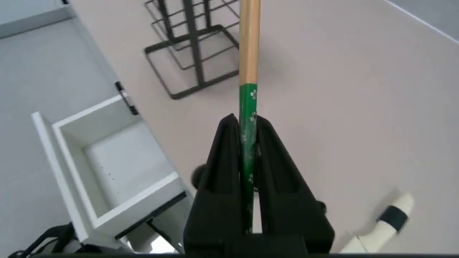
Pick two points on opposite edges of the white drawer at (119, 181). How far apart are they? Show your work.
Actual size ~ 35.0 cm
Endpoints: (90, 107), (135, 222)
Apparent size = sqrt((135 - 90)**2 + (222 - 107)**2) = 123 px
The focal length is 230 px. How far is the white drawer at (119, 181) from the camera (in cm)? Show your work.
Depth = focal length * actual size / apparent size = 230 * 35.0 / 123 = 65.4 cm
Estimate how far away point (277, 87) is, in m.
0.39
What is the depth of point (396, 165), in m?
0.33
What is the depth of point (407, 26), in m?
0.51
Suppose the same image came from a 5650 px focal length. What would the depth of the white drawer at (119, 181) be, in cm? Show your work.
Depth = focal length * actual size / apparent size = 5650 * 35.0 / 123 = 1607.7 cm
